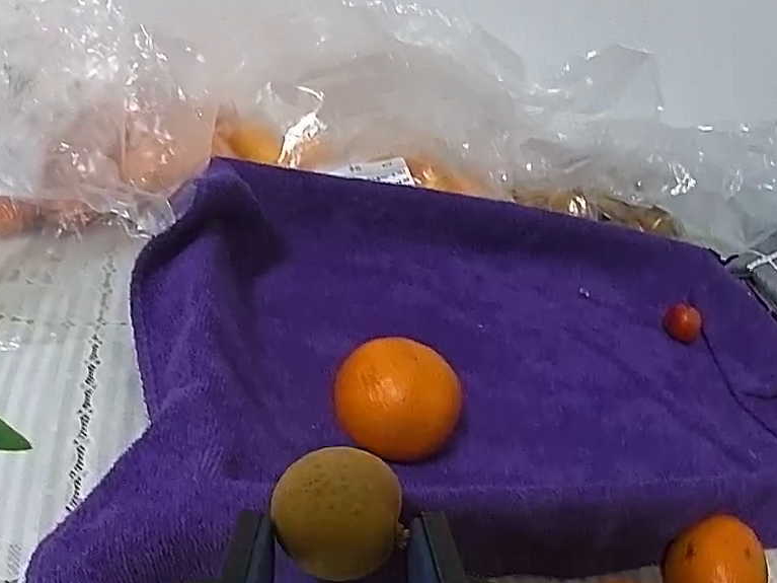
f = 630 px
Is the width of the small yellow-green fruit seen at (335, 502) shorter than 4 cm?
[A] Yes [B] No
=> [A]
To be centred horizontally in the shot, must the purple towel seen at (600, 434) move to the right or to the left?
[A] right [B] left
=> [B]
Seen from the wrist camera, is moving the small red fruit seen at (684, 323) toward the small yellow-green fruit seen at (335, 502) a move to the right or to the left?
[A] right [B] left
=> [B]
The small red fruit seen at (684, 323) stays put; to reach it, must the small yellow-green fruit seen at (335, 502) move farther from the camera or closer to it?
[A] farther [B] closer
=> [A]
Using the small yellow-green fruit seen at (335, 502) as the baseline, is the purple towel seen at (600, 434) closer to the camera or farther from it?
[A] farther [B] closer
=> [A]
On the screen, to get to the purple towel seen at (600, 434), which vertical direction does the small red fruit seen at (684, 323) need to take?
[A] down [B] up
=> [A]
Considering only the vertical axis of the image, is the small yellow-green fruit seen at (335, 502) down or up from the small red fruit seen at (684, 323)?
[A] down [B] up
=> [A]
